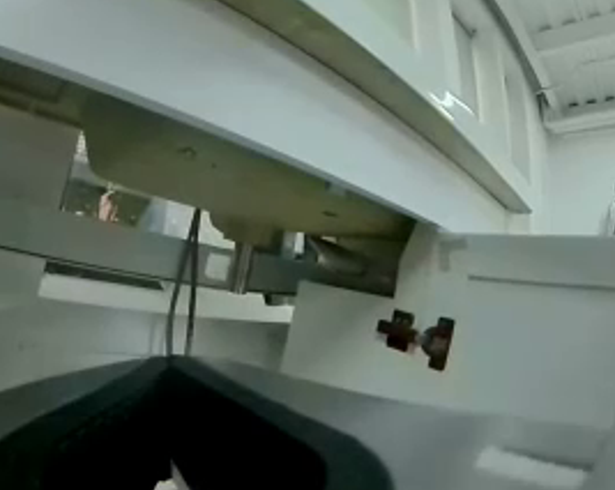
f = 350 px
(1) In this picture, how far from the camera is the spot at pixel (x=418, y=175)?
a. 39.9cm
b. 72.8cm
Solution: a.
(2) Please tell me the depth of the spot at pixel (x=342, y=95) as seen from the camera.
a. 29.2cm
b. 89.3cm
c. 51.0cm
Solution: a.
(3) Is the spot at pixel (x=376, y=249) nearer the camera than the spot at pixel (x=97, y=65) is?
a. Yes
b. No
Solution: b.
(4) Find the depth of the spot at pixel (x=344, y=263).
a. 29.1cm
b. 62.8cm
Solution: b.
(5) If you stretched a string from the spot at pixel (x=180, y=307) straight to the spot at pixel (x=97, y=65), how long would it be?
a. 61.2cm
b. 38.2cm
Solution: a.
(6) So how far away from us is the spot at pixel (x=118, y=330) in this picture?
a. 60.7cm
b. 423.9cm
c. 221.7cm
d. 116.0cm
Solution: a.
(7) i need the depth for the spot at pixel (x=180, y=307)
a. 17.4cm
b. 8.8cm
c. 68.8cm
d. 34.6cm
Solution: c.
